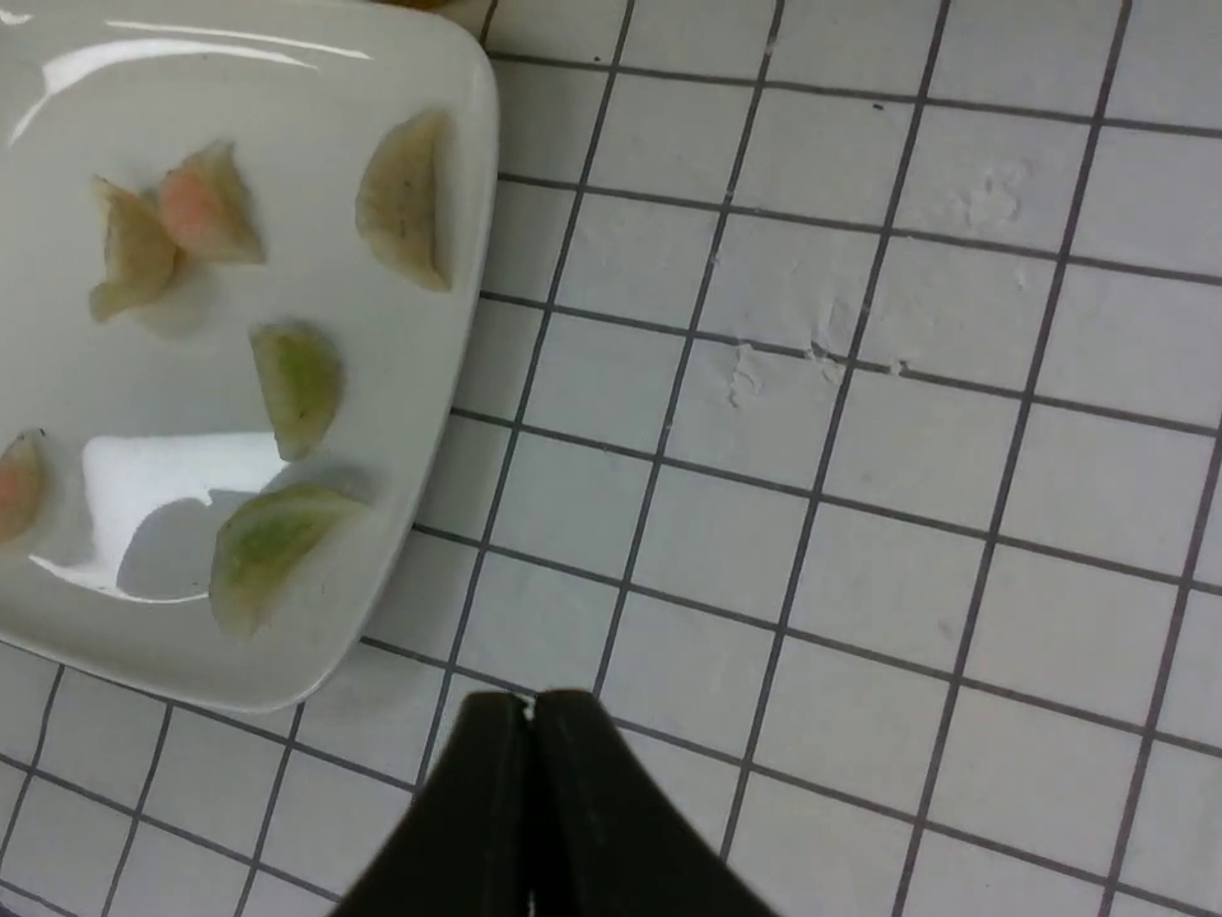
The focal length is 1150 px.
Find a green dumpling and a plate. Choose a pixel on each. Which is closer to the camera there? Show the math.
Green dumpling: at (280, 524), depth ≈ 37.0 cm
Plate: at (99, 87), depth ≈ 44.1 cm
Comparison: 37.0 < 44.1
Closer to the camera: green dumpling
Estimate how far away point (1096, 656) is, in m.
0.304
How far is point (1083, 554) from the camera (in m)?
0.309
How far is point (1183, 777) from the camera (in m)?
0.294
